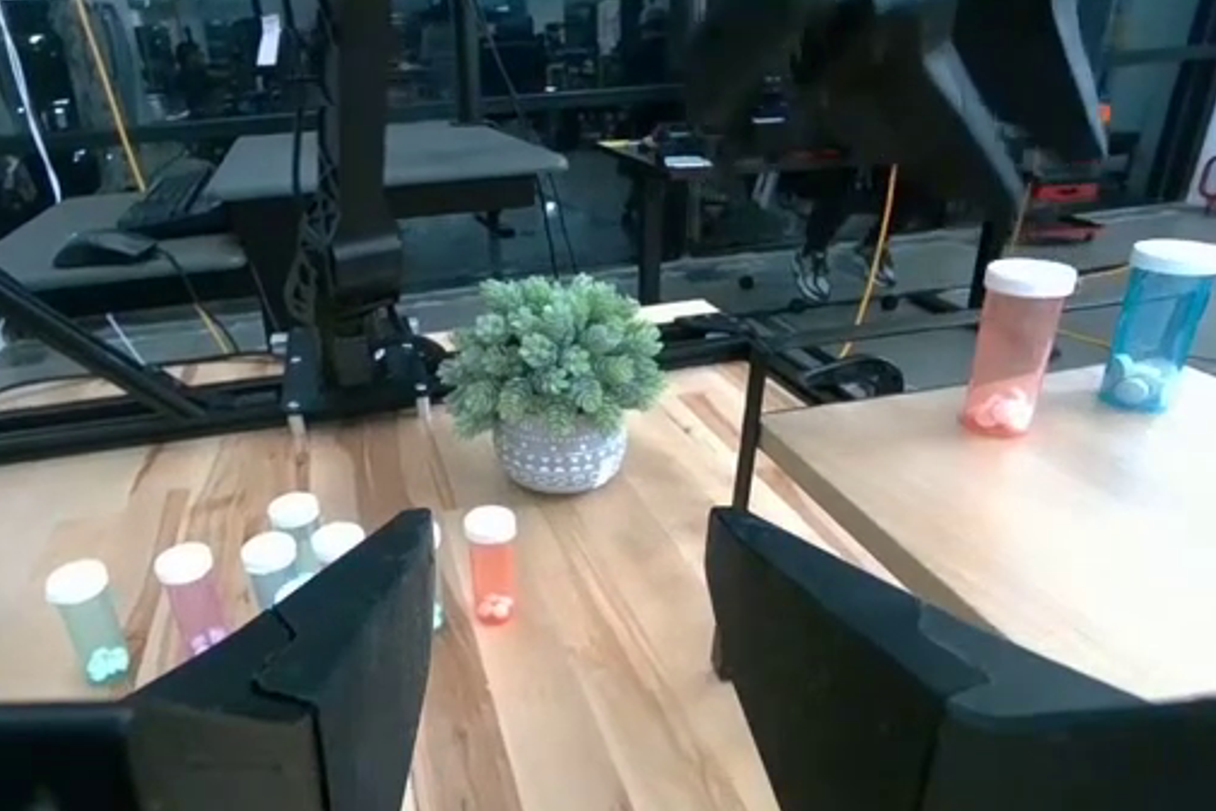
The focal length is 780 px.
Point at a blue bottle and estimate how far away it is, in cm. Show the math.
Location: (1176, 268)
Edge pixels: (1143, 411), (1183, 242)
Size in pixels = √((1183 - 1143)² + (411 - 242)²) = 174 px
Physical size ≈ 6.4 cm
Distance = focal length × physical size / size in pixels = 780 × 6.4 / 174 = 28.7 cm
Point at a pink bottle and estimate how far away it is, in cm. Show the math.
Location: (1031, 285)
Edge pixels: (999, 437), (1034, 260)
Size in pixels = √((1034 - 999)² + (437 - 260)²) = 180 px
Physical size ≈ 6.5 cm
Distance = focal length × physical size / size in pixels = 780 × 6.5 / 180 = 28.2 cm
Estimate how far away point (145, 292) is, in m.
0.93
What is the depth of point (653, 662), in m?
0.39
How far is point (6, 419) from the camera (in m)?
0.65
